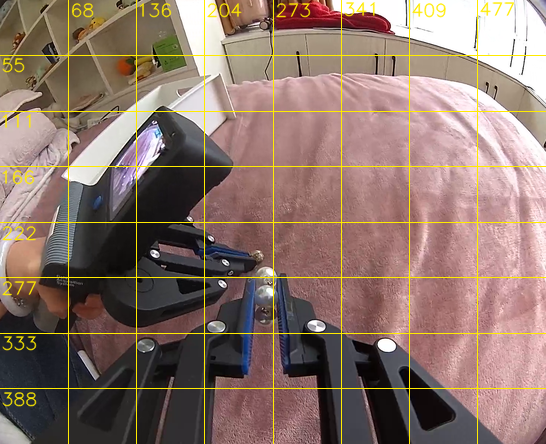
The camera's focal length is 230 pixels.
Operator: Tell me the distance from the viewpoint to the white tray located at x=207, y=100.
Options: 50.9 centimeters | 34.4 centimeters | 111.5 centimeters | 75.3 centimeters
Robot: 34.4 centimeters
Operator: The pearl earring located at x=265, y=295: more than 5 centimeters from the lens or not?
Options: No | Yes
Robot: Yes
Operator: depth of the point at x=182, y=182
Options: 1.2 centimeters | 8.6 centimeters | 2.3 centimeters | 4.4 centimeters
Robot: 8.6 centimeters
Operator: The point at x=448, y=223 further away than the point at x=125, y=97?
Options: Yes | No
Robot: No
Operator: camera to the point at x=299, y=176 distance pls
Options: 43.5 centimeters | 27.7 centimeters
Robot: 27.7 centimeters
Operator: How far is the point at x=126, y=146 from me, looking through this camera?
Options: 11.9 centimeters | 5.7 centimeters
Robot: 11.9 centimeters
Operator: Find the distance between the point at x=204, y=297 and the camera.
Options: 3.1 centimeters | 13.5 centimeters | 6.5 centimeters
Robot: 13.5 centimeters
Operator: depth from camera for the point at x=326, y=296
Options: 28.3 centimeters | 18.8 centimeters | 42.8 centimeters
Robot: 18.8 centimeters
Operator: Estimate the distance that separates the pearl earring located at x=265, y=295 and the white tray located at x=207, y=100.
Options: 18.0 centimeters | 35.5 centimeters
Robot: 35.5 centimeters
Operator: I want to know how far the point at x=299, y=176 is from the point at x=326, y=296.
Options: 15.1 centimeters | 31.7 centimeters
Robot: 15.1 centimeters
